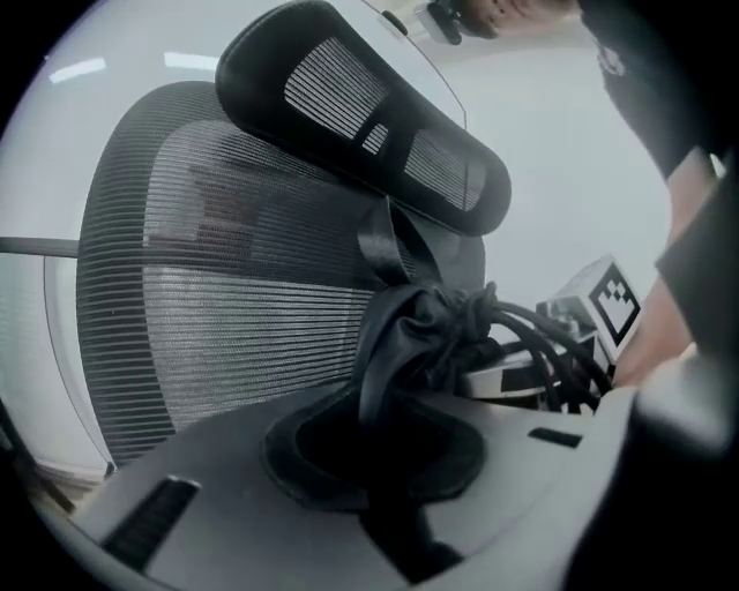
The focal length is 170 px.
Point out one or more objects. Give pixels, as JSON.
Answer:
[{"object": "black mesh office chair", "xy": [195, 289]}, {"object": "black crumpled fabric bag", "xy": [422, 328]}]

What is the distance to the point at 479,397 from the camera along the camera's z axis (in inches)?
4.73

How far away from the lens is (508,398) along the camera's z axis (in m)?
0.107

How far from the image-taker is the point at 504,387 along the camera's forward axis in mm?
107
